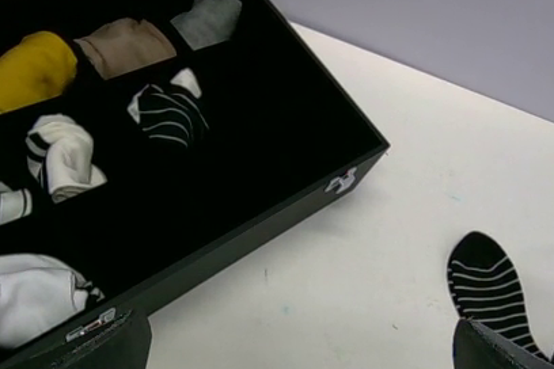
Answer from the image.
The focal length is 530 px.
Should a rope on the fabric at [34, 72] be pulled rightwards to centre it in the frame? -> Yes.
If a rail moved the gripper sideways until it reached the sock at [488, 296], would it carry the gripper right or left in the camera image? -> Right.
